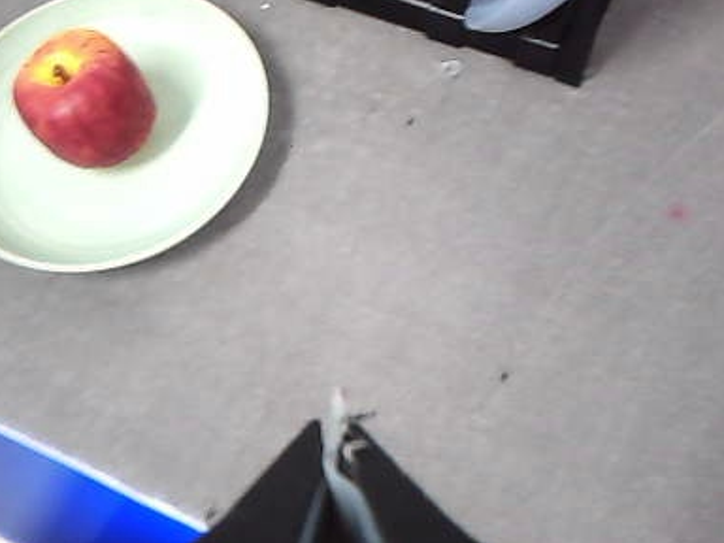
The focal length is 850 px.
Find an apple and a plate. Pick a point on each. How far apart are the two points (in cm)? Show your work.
Apple: at (83, 97), depth ≈ 45.1 cm
Plate: at (32, 210), depth ≈ 49.6 cm
Gap in the image plane ≈ 7.1 cm
Depth gap = 49.6 - 45.1 = 4.5 cm
Straight-line distance = √(gap in the image plane² + depth gap²) = √(7.1² + 4.5²) = 8.4 cm
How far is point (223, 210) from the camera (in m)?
0.495
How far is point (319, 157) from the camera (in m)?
0.503
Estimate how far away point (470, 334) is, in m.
0.448
